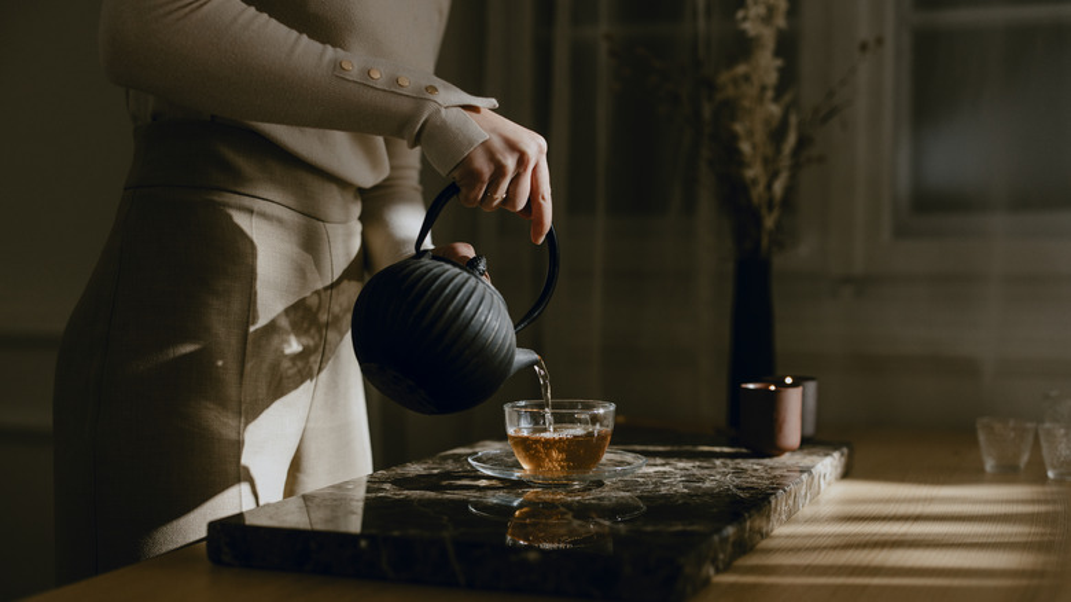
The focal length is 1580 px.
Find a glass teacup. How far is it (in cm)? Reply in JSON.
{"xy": [559, 435], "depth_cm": 136.9}
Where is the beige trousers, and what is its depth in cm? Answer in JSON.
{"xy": [206, 353], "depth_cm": 142.1}
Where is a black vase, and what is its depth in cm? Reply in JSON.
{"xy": [750, 329], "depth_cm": 192.8}
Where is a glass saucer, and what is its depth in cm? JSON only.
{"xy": [518, 472], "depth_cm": 137.1}
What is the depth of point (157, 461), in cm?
139.9
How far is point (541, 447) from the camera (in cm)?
137.0
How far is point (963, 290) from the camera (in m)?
2.11
